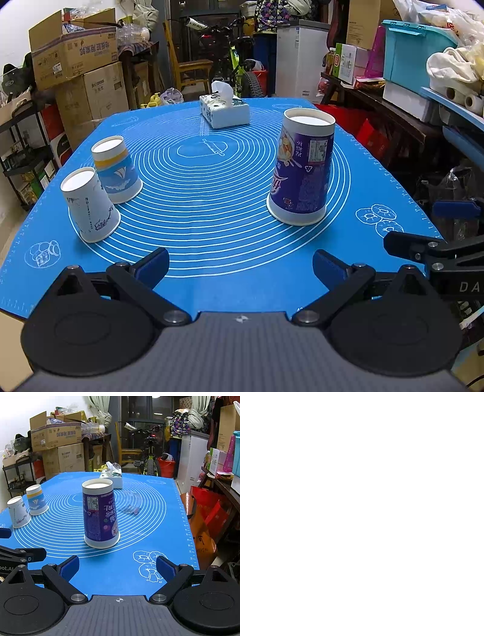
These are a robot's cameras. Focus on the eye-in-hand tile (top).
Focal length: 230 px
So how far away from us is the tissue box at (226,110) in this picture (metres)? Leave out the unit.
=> 0.466
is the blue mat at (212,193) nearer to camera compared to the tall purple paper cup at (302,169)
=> No.
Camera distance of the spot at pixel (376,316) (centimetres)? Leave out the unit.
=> 5.1
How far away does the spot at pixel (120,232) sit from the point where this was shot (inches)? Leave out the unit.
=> 10.0
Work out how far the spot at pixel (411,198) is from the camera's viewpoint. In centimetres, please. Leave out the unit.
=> 30.0
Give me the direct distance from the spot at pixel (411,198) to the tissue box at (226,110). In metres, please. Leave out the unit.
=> 0.405
